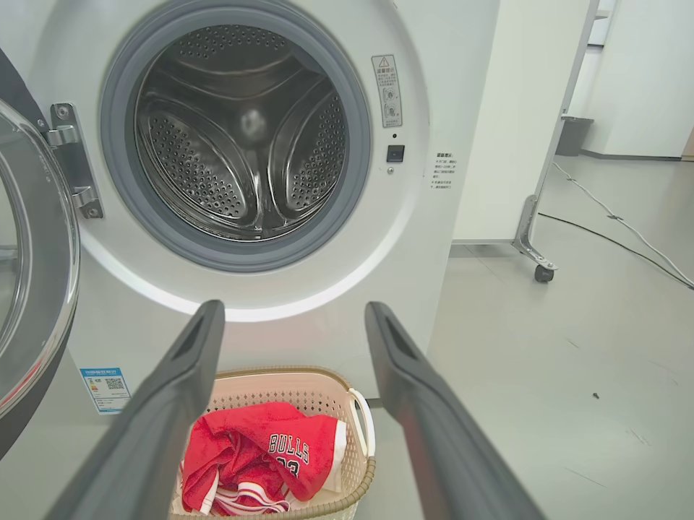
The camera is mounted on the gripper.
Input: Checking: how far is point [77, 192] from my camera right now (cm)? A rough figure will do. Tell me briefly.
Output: Point [77, 192] sits 39 centimetres from the camera.
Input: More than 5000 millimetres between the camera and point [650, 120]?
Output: no
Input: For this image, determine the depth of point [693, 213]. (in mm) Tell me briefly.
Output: In this image, the depth of point [693, 213] is roughly 1889 millimetres.
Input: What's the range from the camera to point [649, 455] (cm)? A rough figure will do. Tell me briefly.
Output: Point [649, 455] appears at a camera distance of 63 centimetres.
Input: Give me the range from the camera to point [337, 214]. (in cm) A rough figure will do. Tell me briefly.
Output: In camera coordinates, point [337, 214] has a depth of 49 centimetres.
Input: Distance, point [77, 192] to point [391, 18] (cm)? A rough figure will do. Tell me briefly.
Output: Point [77, 192] and point [391, 18] sit about 42 centimetres from each other.
